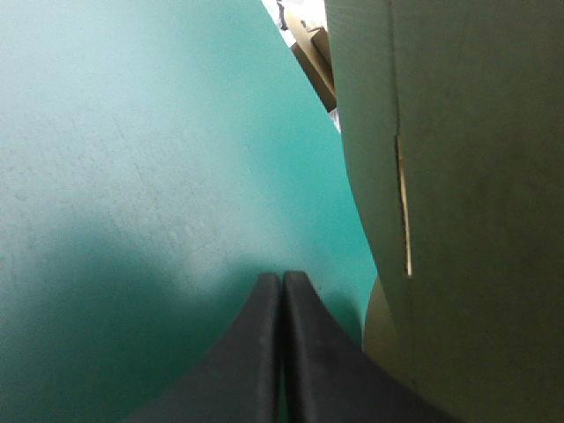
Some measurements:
Input: Which is farther from the spot the photo was taken from, the point at (241, 352) or the point at (254, 298)? Tell me briefly.
Output: Farther: the point at (254, 298)
Input: Depth of the point at (288, 316) minus depth of the point at (166, 397)? Tell me briefly.
Output: Something like 32 millimeters.
Input: please estimate depth for the point at (419, 402)
Tell me briefly.
Output: Roughly 62 millimeters.
Input: In three-dimensional space, how far apart are the point at (241, 352) and the point at (222, 376)? Tell me briefly.
Output: Just about 8 millimeters.
Input: Let me know the depth of the point at (345, 352). Tell me briefly.
Output: I'd estimate 78 millimeters.
Input: Length of the straight line joining the point at (254, 298) and the point at (166, 397)? Tell me briefly.
Output: Estimated: 37 millimeters.
